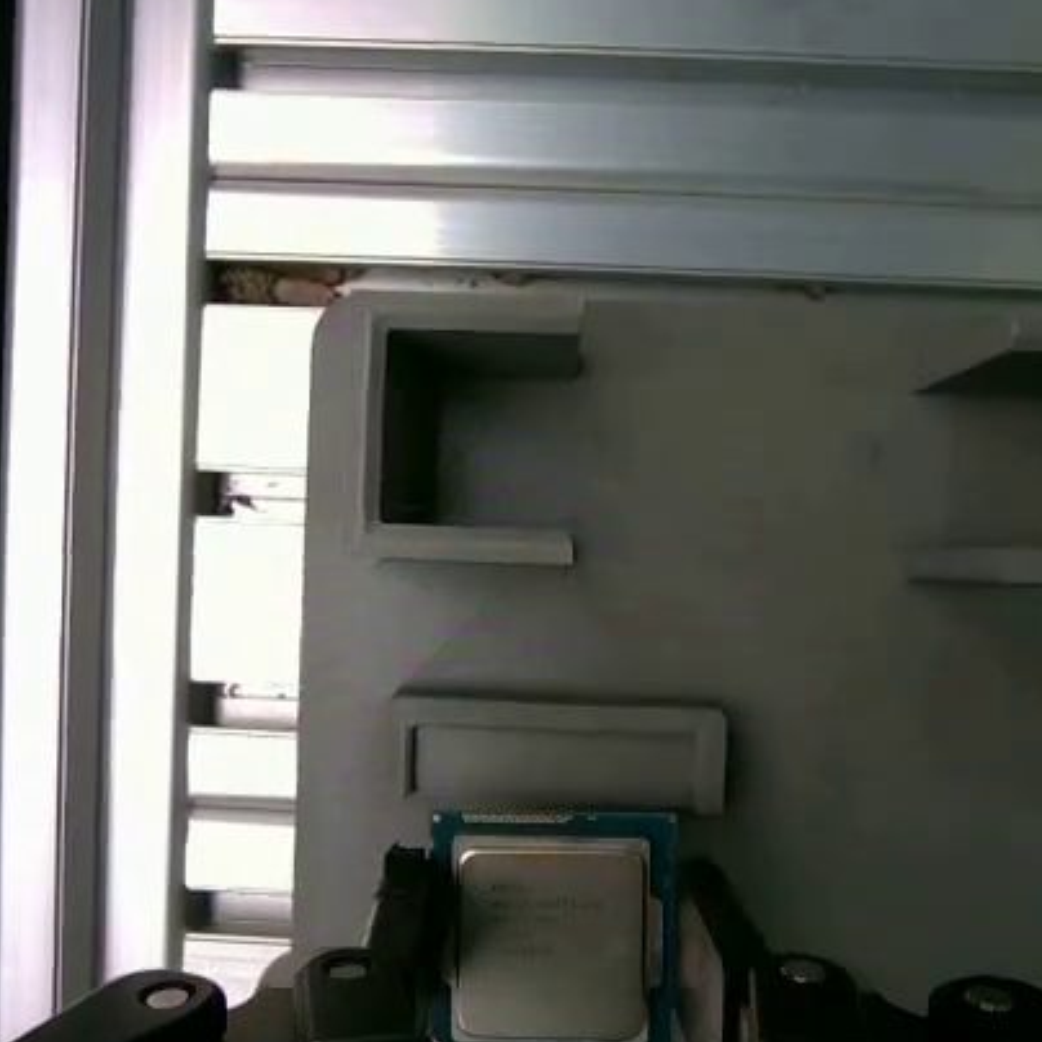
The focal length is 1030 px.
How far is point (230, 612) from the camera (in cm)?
19.4
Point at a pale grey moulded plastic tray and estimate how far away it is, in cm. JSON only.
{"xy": [852, 682], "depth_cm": 18.3}
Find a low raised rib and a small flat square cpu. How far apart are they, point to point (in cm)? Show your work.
Low raised rib: pixel (563, 756), depth: about 17.6 cm
Small flat square cpu: pixel (553, 934), depth: about 15.5 cm
Difference in the image plane: about 2.4 cm
Depth difference = 17.6 - 15.5 = 2.1 cm
Distance = sqrt(difference in the image plane^2 + depth difference^2) = sqrt(2.4^2 + 2.1^2) = 3.2 cm
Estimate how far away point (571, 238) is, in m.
0.190
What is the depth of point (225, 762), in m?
0.195
